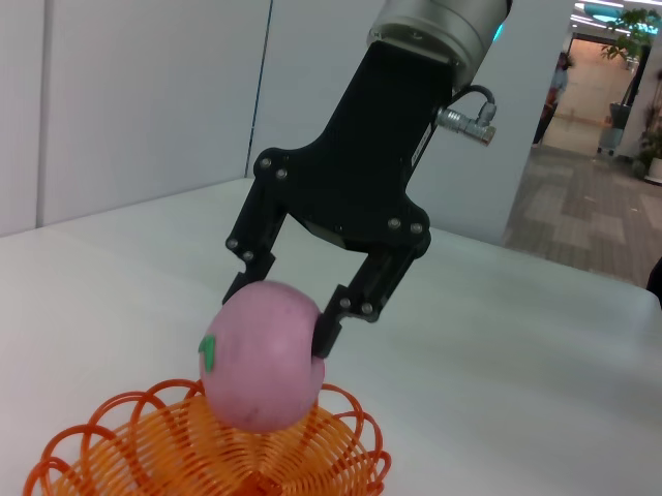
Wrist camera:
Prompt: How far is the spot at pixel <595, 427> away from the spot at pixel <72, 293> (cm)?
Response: Somewhere around 38.6 cm.

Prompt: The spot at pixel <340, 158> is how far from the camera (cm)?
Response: Roughly 25.8 cm.

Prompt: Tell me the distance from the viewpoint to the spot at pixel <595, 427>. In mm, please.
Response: About 440 mm.

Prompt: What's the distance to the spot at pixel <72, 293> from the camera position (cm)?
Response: Close to 47.2 cm.

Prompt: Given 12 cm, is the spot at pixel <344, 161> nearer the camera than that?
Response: Nope

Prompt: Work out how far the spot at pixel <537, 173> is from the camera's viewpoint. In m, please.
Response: The camera is 4.341 m from the spot at pixel <537, 173>.

